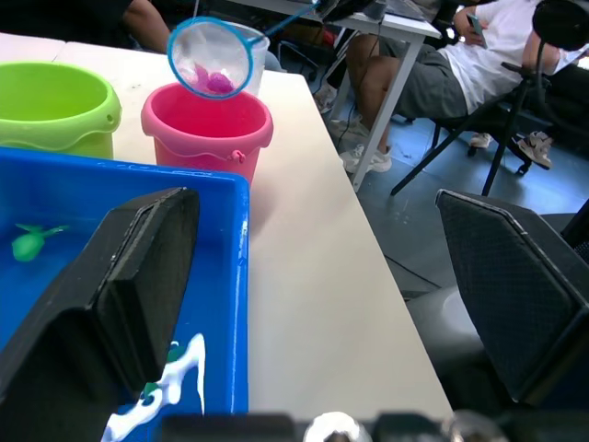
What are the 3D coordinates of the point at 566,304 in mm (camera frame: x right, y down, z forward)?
(43, 13, 57)

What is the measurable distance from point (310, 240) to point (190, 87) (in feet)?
0.568

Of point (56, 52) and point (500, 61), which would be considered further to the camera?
point (500, 61)

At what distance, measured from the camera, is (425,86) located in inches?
50.76

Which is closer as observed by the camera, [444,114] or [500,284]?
[500,284]

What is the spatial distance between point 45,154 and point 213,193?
112 mm

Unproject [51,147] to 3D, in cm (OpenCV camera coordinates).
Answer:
(-16.8, -5.1, 24.8)

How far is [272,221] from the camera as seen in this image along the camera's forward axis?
35.9cm

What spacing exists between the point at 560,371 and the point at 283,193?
345mm

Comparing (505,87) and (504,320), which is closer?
(504,320)

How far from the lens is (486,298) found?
0.077 meters

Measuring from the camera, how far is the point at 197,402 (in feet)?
0.653

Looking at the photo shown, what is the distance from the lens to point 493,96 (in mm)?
1350

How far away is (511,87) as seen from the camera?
132.6cm

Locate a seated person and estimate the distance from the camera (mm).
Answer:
(442, 64), 1313 mm

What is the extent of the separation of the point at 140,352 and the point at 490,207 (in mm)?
75

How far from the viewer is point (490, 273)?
75 mm

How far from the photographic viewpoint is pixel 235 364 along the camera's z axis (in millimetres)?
166
